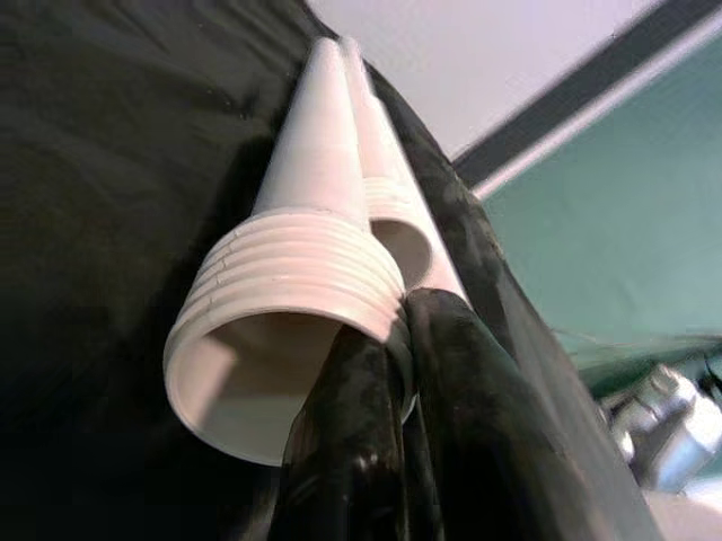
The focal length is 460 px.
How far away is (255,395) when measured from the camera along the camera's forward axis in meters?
0.094

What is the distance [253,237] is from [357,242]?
1.9 centimetres

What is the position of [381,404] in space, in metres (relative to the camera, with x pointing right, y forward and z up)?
(0.003, 0.064, -0.020)

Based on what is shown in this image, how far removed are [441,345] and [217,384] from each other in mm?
46

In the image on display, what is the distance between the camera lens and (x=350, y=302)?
7.7 cm

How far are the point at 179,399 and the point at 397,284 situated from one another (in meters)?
0.045

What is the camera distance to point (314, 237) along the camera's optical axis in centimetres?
8.4

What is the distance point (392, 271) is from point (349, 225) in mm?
12

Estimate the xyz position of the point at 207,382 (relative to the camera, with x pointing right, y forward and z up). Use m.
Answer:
(-0.030, 0.088, -0.023)

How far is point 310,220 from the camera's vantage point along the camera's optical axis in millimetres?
86

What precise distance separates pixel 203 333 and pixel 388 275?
3.5 cm

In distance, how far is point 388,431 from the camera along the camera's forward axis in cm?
6.1

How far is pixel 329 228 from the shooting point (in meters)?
0.086

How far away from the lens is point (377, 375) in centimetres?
6.8

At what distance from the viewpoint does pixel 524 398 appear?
0.199ft

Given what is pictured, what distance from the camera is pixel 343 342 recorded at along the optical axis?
75 mm

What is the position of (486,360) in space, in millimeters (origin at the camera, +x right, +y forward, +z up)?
(18, 66, -14)

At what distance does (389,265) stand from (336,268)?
1.5 centimetres
